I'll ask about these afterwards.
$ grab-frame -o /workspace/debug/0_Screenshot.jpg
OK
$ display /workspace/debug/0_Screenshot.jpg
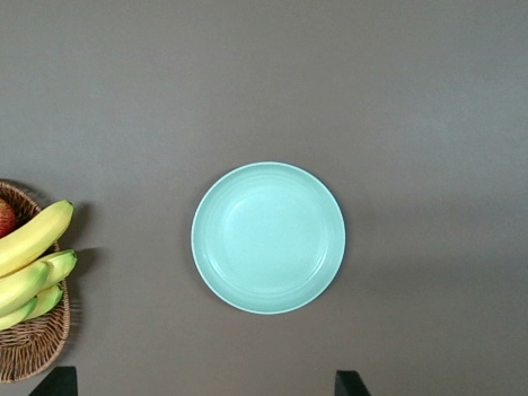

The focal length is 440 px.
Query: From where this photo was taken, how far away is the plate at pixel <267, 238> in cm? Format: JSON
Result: {"answer_cm": 58.2}
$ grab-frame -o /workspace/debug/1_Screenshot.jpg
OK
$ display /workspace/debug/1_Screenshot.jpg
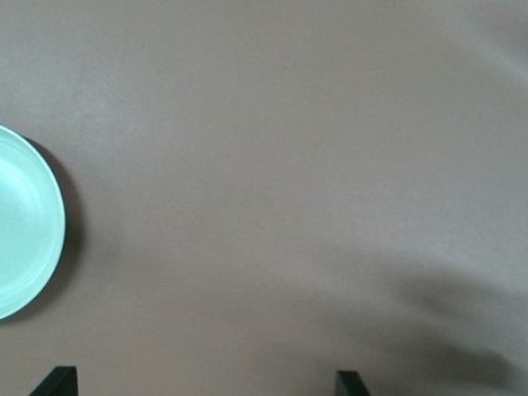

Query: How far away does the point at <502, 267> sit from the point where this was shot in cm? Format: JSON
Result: {"answer_cm": 43.3}
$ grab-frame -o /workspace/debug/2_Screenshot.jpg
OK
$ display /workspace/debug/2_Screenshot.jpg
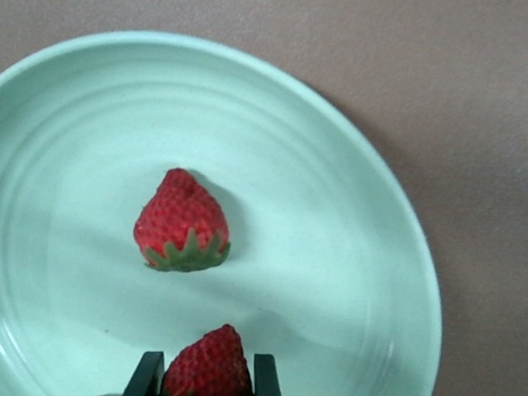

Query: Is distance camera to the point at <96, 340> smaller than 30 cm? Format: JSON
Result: {"answer": true}
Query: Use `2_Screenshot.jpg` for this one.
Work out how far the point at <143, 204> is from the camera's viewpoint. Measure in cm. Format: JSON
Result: {"answer_cm": 16.4}
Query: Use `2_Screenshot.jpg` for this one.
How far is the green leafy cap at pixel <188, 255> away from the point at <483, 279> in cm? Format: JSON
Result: {"answer_cm": 10.1}
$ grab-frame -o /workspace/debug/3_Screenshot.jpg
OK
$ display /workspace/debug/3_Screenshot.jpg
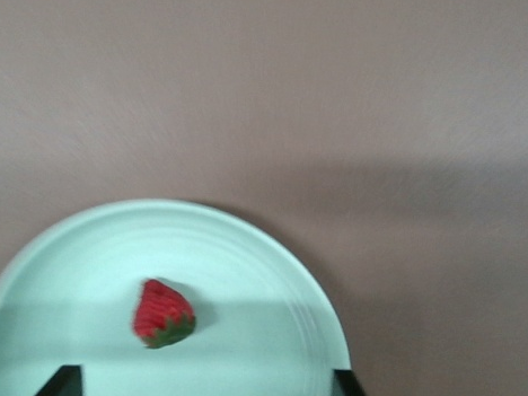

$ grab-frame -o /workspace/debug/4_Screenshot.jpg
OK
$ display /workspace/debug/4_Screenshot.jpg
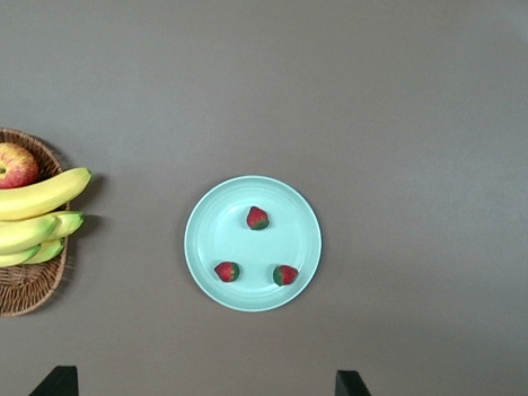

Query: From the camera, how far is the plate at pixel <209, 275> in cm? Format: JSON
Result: {"answer_cm": 64.5}
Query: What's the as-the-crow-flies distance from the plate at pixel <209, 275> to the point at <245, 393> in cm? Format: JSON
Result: {"answer_cm": 19.6}
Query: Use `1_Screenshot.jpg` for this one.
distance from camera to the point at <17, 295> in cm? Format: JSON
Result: {"answer_cm": 40.1}
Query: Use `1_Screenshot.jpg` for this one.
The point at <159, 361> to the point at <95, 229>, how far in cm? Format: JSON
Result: {"answer_cm": 14.6}
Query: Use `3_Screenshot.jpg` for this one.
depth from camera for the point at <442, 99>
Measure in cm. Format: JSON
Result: {"answer_cm": 23.6}
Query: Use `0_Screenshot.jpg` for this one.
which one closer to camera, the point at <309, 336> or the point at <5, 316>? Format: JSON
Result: {"answer": "point at <5, 316>"}
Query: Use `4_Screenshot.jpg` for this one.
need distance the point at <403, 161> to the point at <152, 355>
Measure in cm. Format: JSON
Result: {"answer_cm": 48.0}
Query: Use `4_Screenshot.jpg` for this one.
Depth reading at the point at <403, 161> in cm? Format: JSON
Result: {"answer_cm": 65.8}
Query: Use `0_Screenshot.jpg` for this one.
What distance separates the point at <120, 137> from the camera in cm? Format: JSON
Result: {"answer_cm": 57.2}
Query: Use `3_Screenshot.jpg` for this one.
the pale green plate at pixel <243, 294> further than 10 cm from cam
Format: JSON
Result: {"answer": true}
